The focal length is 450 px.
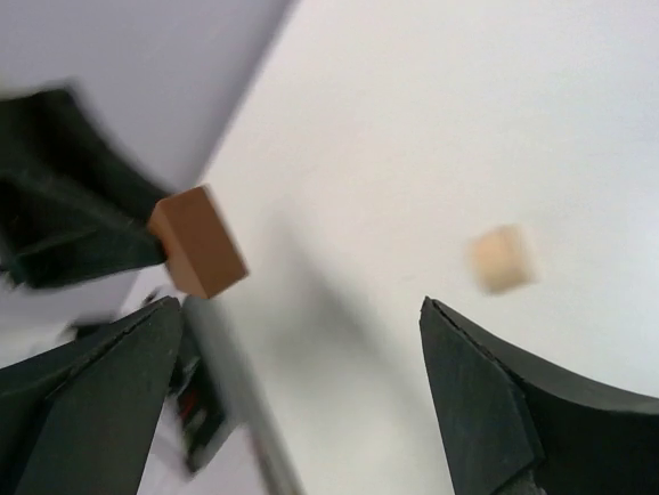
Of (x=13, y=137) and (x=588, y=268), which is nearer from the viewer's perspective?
(x=13, y=137)

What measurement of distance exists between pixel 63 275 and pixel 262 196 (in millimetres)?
353

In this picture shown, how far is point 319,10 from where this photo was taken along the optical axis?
0.589m

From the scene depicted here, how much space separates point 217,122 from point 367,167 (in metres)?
0.381

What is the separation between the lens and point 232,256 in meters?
0.223

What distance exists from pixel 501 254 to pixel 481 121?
122mm

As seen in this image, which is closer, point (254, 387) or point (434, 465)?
point (434, 465)

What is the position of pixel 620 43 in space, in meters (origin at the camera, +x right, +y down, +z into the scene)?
(0.185, -0.129, 0.289)

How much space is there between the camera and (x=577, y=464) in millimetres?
61

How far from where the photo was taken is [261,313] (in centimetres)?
50.5

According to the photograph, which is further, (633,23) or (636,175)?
(633,23)

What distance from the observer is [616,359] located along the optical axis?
0.799ft

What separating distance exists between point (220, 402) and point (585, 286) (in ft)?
1.304

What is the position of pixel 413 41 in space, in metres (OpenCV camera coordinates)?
(0.081, -0.199, 0.437)

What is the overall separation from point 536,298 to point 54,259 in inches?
11.20

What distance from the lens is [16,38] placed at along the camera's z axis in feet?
1.832

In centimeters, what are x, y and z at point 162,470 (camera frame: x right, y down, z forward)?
(-22.0, 29.3, 57.0)

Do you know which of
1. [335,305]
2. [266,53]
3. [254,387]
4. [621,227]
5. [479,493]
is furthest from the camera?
[266,53]

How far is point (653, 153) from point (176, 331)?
27.4 centimetres

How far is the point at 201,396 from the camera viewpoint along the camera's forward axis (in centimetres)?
53.4

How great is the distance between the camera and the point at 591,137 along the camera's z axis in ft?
0.941

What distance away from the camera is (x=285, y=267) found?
49.5cm

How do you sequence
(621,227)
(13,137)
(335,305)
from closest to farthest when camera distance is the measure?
(13,137)
(621,227)
(335,305)
